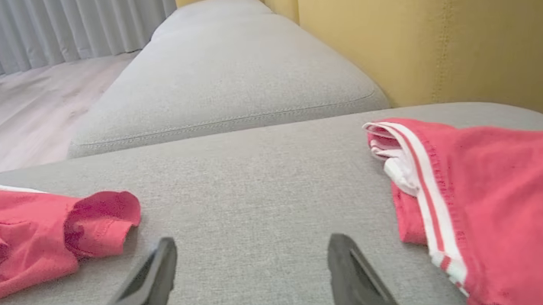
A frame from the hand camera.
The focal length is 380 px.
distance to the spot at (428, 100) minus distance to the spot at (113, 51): -2998 mm.
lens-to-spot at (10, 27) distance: 3403 mm.
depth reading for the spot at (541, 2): 552 mm.
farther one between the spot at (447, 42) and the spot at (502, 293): The spot at (447, 42).
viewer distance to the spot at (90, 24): 3506 mm.
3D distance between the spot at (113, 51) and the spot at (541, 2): 3657 mm.
